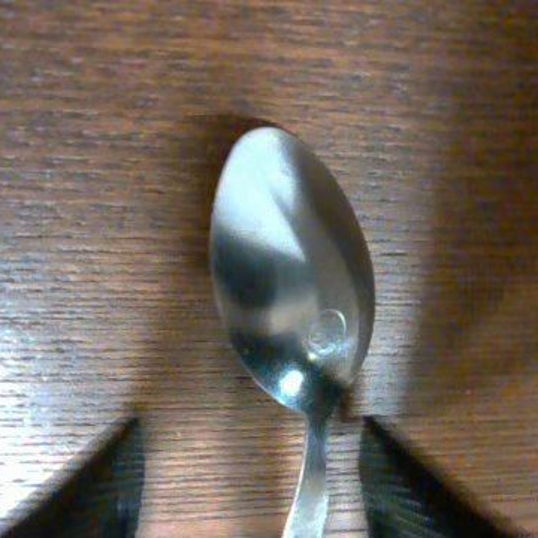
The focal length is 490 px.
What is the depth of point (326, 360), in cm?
8.1
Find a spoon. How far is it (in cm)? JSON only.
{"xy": [292, 271], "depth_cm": 7.4}
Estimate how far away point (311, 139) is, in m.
0.076
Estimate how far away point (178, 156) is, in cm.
7.6
